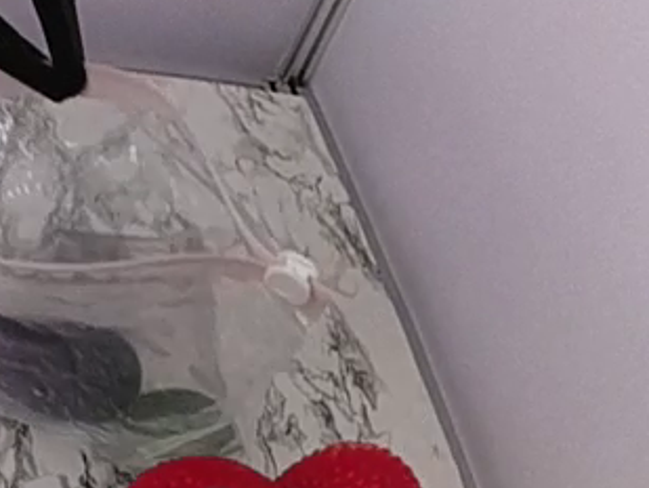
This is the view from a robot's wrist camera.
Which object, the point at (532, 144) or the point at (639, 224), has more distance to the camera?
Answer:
the point at (532, 144)
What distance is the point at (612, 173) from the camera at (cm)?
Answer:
about 53.9 cm
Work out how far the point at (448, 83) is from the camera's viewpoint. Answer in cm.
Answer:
about 71.7 cm
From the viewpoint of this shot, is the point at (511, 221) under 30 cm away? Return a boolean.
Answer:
false
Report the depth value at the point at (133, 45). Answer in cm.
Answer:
about 86.4 cm
